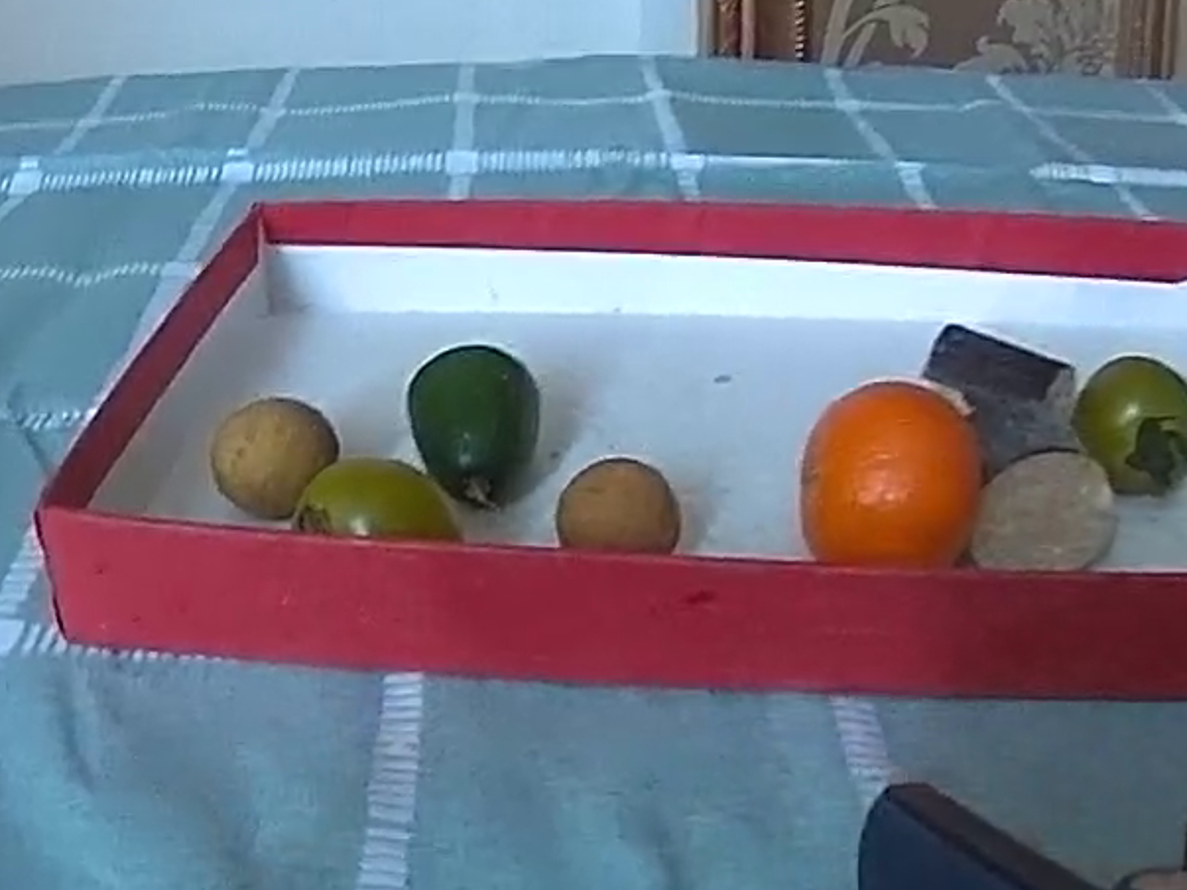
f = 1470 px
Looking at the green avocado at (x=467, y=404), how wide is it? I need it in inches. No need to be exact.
around 1 inch

